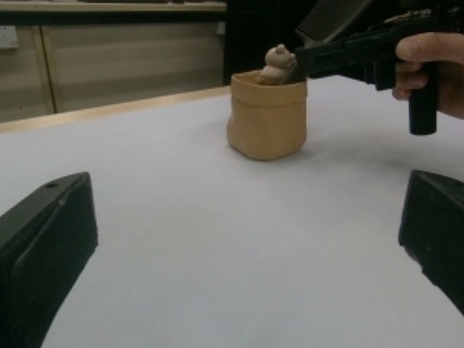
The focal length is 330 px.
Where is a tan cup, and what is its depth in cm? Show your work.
Pixel: (267, 121)
Endpoints: (265, 160), (267, 86)
Size in the image = √((267 - 265)² + (160 - 86)²) = 74 px
True size ≈ 7.4 cm
Depth = focal length · true size / size in the image = 330 · 7.4 / 74 = 33.0 cm
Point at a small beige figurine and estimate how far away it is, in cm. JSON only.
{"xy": [281, 59], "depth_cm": 34.0}
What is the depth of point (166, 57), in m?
1.649
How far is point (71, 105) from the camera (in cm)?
148.2
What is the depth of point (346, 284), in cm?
20.2
